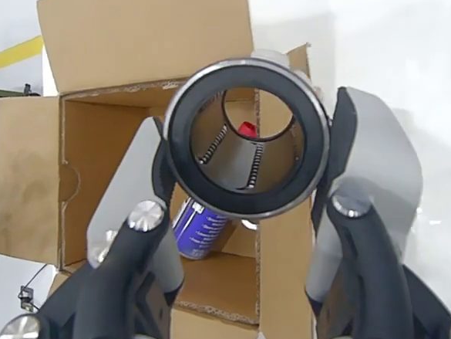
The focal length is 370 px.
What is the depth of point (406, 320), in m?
0.065
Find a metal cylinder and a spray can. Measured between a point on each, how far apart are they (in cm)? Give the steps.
Metal cylinder: at (240, 175), depth ≈ 12.6 cm
Spray can: at (198, 226), depth ≈ 47.3 cm
Difference in the image plane ≈ 13.0 cm
Depth difference = 47.3 − 12.6 = 34.7 cm
Straight-line distance = √(difference in the image plane² + depth difference²) = √(13.0² + 34.7²) = 37.1 cm
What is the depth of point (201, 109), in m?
0.114
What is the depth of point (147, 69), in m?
0.397
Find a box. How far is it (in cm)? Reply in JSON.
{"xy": [123, 37], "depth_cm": 40.1}
